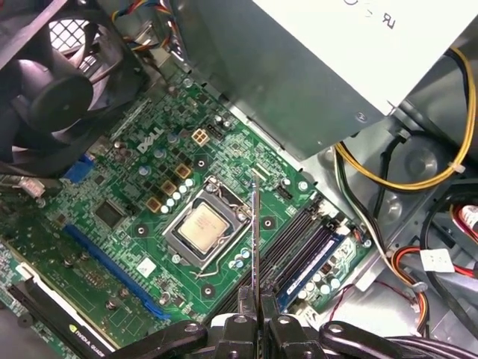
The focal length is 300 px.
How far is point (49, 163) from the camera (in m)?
0.18
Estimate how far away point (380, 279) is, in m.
0.26
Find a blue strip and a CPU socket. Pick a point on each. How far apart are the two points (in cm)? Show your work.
Blue strip: pixel (82, 239), depth ≈ 23.7 cm
CPU socket: pixel (214, 220), depth ≈ 24.3 cm
Difference in the image plane ≈ 10.7 cm
Depth difference = 24.3 - 23.7 = 0.6 cm
Distance = √(difference in the image plane² + depth difference²) = √(10.7² + 0.6²) = 10.7 cm
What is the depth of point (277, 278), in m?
0.24
